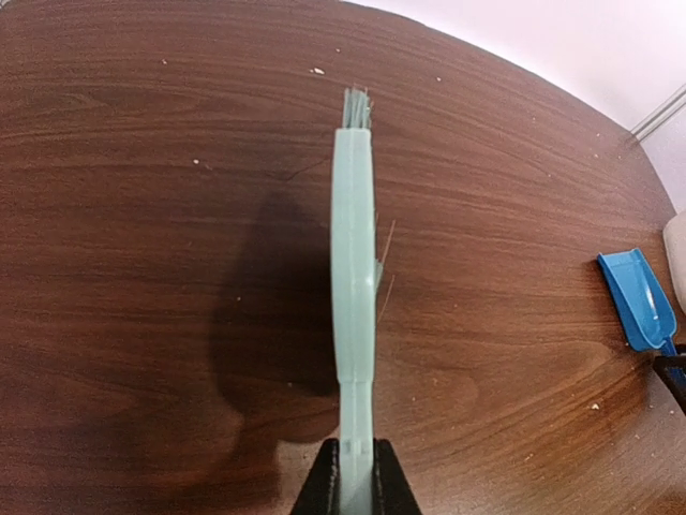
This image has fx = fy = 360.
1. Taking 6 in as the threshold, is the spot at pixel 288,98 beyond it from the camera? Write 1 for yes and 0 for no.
1
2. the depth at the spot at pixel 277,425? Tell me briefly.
Looks like 6.1 in.
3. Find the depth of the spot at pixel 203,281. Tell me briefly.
Roughly 6.8 in from the viewpoint.
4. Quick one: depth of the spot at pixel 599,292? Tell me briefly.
Close to 11.4 in.
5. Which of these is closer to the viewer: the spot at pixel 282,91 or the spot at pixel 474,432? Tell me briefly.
The spot at pixel 474,432, by the look of it.
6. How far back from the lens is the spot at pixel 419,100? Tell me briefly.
12.0 in.
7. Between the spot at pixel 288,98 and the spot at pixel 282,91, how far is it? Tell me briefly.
Best guess: 0.3 in.
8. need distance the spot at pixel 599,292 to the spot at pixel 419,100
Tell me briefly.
9.8 in
